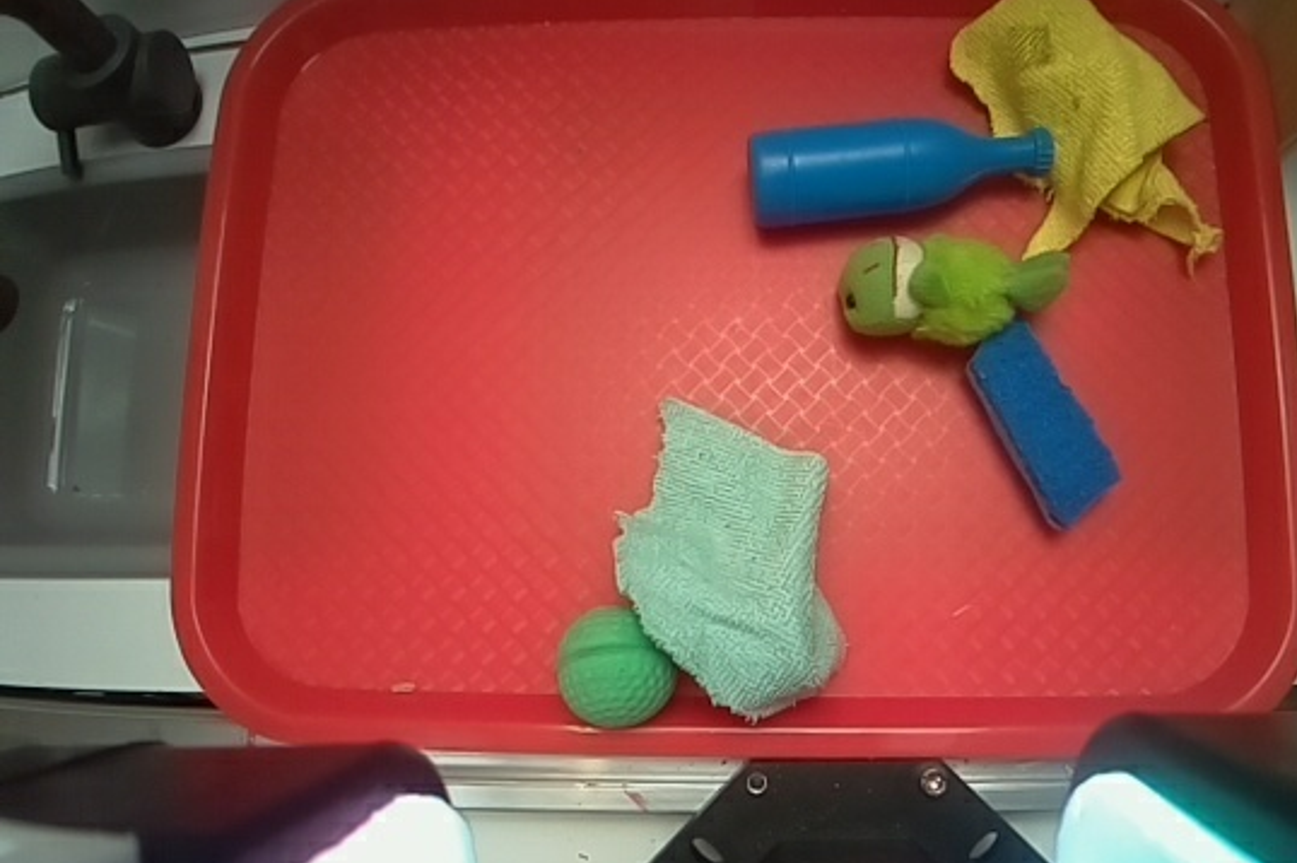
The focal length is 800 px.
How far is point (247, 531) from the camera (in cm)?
29.9
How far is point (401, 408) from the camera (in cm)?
30.0
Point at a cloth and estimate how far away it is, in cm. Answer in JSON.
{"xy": [1042, 59], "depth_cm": 28.3}
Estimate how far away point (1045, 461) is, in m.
0.275
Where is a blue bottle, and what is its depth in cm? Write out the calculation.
Location: (876, 167)
Edges: (753, 181), (1053, 151)
Apparent size = √((1053 − 753)² + (181 − 151)²) = 301 px
Physical size ≈ 11.0 cm
Depth = focal length × physical size ÷ apparent size = 800 × 11.0 ÷ 301 = 29.2 cm
